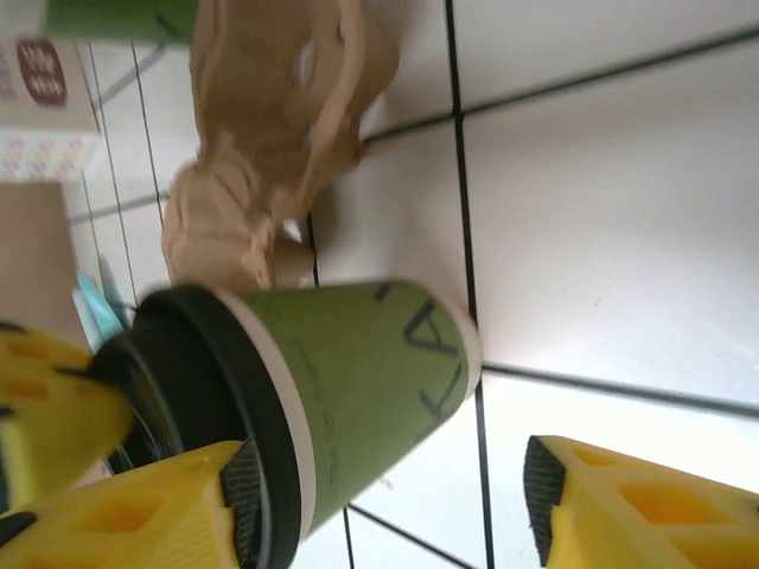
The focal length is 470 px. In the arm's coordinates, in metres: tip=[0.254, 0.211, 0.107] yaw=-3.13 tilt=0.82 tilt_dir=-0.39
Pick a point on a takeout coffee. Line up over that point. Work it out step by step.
Takeout coffee: pixel (356, 379)
Spot straight below the gripper: (585, 350)
Error right in the picture: about -0.035 m
Error up in the picture: about 0.002 m
Picture right, in the arm's axes = (cos(yaw), sin(yaw)) = (cos(-3.13), sin(-3.13)) = (-1.000, -0.012)
Picture up, in the arm's axes = (-sin(yaw), cos(yaw)) = (0.012, -1.000)
Move = error right * picture right + error up * picture up = -0.035 * (-1.000, -0.012) + 0.002 * (0.012, -1.000) = (0.035, -0.002) m
Goal = tip + move = (0.254, 0.211) + (0.035, -0.002) = (0.289, 0.209) m
Distance to move = sqrt(0.035^2 + (-0.002)^2) = 0.035 m
Lined up already (within 0.02 m)? 0.035 >= 0.02, so no
